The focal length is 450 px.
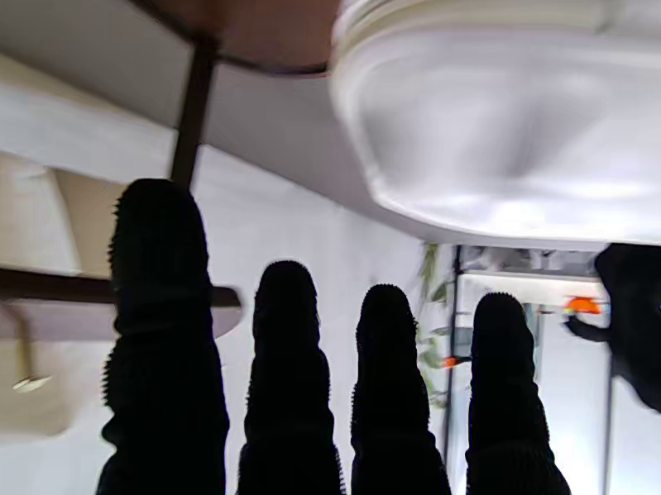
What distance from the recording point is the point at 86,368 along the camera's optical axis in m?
0.404

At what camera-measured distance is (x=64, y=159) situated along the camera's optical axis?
39.7 centimetres

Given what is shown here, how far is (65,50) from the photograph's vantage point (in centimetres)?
30.0

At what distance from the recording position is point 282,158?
0.462 m

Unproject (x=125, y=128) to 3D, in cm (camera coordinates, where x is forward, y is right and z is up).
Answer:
(42.7, -18.8, 11.0)

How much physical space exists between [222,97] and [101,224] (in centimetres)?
17.6

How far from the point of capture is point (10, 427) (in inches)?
13.81

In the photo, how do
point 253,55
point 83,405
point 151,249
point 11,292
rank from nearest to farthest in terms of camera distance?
point 151,249, point 11,292, point 253,55, point 83,405

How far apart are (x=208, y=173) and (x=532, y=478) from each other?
0.505 metres

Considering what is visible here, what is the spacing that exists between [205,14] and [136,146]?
0.251 m

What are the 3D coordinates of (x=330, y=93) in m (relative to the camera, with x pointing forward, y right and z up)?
(0.309, 0.001, 0.105)

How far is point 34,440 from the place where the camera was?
0.364 m

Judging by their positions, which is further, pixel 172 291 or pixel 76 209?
pixel 76 209

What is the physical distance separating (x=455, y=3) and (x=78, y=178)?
0.396 meters

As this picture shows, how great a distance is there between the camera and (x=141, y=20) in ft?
0.831

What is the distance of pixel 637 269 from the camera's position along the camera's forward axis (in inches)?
8.27

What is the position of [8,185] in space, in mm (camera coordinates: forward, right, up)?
(360, -246, 48)

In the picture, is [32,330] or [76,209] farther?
[76,209]

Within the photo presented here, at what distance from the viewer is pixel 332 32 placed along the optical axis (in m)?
0.234

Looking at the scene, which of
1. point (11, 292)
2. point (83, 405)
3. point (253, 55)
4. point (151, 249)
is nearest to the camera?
point (151, 249)

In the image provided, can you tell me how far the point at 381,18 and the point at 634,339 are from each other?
20.1 centimetres

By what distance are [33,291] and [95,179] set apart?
0.252 m
